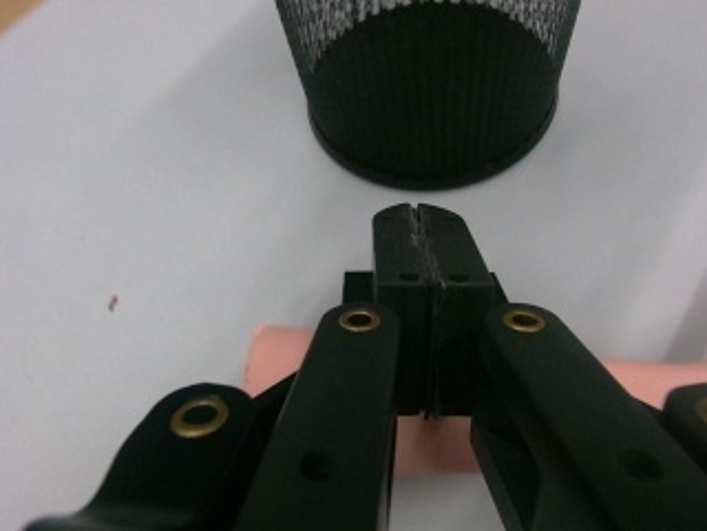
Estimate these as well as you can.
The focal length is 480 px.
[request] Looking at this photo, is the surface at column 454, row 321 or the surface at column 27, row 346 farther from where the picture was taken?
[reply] The surface at column 27, row 346.
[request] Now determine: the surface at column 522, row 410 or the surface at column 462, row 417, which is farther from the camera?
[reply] The surface at column 462, row 417.
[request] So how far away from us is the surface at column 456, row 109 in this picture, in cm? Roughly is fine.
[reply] 12 cm.
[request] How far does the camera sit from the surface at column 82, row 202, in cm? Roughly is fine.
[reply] 17 cm.
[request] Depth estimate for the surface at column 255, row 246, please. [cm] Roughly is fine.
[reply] 15 cm.
